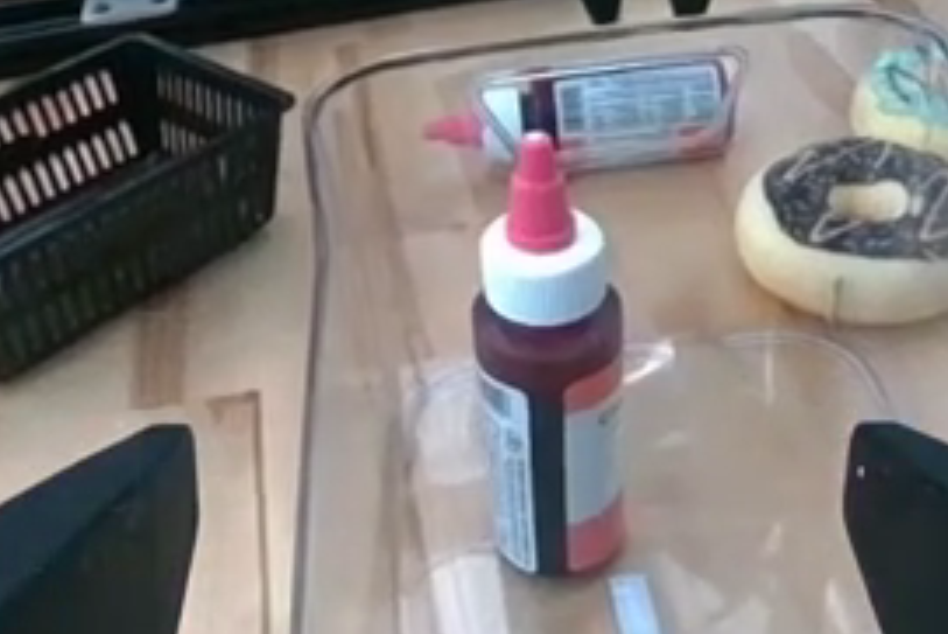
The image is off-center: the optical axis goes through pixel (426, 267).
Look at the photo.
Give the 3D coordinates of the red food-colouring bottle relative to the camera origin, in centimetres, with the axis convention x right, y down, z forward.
(2.5, 1.0, 24.5)
